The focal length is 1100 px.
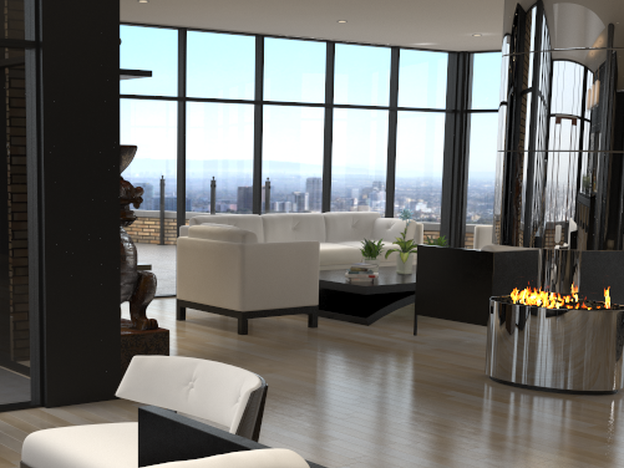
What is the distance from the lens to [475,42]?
12844 millimetres

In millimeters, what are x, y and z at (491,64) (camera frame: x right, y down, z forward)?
(2122, -2013, 13747)

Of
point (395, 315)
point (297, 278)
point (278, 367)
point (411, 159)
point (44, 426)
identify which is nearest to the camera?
point (44, 426)

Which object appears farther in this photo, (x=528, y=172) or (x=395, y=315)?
(x=395, y=315)

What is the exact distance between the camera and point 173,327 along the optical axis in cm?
925

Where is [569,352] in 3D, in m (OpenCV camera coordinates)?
(1.57, 0.74, 6.91)

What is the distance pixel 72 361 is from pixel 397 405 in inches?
75.5

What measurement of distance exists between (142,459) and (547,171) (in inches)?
178

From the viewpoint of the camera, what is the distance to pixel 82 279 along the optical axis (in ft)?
20.4

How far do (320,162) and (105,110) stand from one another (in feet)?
21.3

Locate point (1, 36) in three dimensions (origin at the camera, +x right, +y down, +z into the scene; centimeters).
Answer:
(-167, -107, 593)

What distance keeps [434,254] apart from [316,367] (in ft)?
5.99

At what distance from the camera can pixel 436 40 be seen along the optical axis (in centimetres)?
1257

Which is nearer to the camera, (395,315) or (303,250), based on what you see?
(303,250)

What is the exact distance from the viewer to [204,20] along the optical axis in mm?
10751

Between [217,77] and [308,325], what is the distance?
3381 millimetres

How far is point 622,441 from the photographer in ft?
19.0

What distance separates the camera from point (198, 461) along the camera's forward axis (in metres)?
2.22

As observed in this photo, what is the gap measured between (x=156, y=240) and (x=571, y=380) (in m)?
5.46

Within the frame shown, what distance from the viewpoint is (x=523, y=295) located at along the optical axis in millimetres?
7231

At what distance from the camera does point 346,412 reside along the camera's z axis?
20.5ft

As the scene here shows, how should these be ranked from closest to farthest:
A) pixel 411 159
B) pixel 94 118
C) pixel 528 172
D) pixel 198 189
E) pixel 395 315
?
pixel 94 118, pixel 528 172, pixel 395 315, pixel 198 189, pixel 411 159

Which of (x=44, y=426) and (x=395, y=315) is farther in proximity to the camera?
(x=395, y=315)
